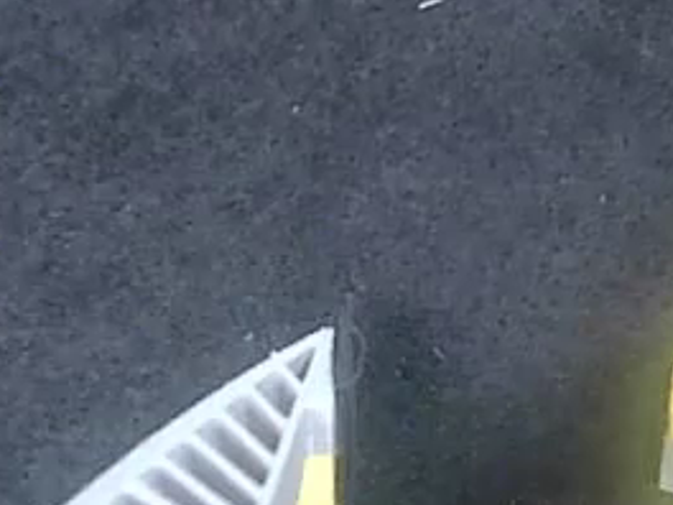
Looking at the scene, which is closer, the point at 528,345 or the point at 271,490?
the point at 271,490

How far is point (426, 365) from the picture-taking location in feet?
0.461

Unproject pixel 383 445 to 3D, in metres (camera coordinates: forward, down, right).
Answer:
(0.143, 0.023, 0.006)

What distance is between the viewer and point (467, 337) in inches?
5.49

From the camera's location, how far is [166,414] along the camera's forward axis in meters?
0.141

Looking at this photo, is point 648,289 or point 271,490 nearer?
point 271,490

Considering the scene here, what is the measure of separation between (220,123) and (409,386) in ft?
0.127

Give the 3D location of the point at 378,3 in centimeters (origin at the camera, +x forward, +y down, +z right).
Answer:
(13.0, -2.8, 0.5)

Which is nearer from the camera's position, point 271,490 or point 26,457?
point 271,490

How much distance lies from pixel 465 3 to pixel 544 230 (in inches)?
1.12

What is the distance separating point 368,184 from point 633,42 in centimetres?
3.5

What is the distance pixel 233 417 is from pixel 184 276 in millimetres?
32

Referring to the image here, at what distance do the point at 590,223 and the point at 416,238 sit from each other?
0.021 meters

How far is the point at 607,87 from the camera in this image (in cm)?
13.3

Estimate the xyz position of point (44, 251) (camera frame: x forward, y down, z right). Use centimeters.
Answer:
(13.6, 0.0, -3.3)

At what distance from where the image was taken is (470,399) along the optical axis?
0.141m

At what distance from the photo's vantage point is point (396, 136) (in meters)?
0.134

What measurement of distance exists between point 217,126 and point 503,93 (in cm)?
3.3

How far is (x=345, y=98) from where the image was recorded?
133mm

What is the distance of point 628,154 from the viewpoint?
134mm

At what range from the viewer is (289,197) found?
135 mm
